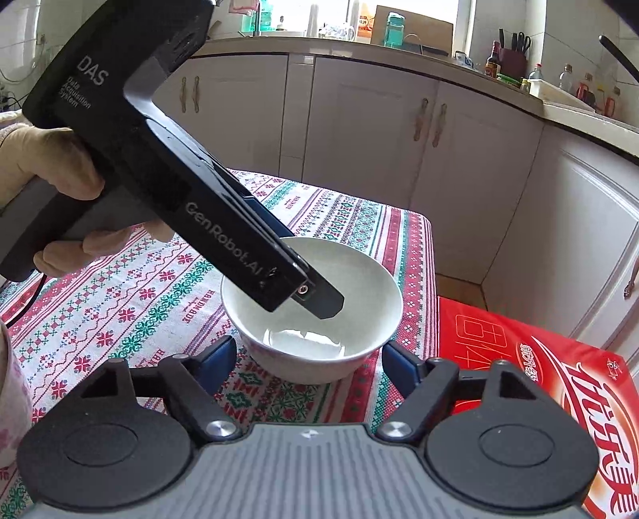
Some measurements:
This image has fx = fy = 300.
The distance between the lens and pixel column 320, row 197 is 40.9 centimeters.
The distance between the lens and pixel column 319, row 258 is 21.1 centimeters.
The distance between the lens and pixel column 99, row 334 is 18.5 centimeters.
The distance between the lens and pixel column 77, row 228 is 11.5 centimeters.
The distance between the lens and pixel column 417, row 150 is 83.2 centimeters.
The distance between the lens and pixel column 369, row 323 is 17.4 centimeters.
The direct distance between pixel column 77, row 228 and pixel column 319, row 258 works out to 15.7 centimeters.
